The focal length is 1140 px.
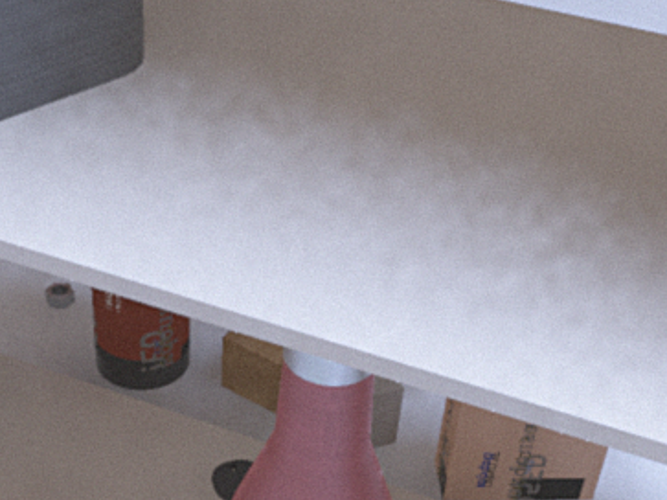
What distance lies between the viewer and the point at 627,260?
0.30 metres

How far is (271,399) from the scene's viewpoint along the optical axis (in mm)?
645

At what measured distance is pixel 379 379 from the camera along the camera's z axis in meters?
0.62

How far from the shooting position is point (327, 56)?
15.39 inches

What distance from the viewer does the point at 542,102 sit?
37.5 cm

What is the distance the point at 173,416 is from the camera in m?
0.63

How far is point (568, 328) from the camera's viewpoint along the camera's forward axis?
27.8 cm
